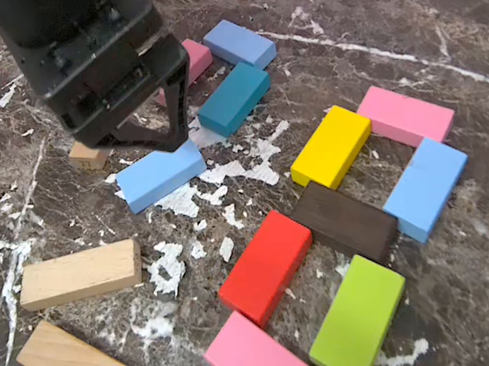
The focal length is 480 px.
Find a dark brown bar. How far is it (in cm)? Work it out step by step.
Position in the image: (344, 223)
Endpoints: (296, 202), (391, 244)
Span in the image = √((391 - 296)² + (244 - 202)²) = 104 px
True span ≈ 6.1 cm
Depth = focal length × true span / span in the image = 480 × 6.1 / 104 = 28.2 cm
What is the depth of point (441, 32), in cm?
39.8
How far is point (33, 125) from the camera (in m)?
0.420
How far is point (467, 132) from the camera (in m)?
0.335
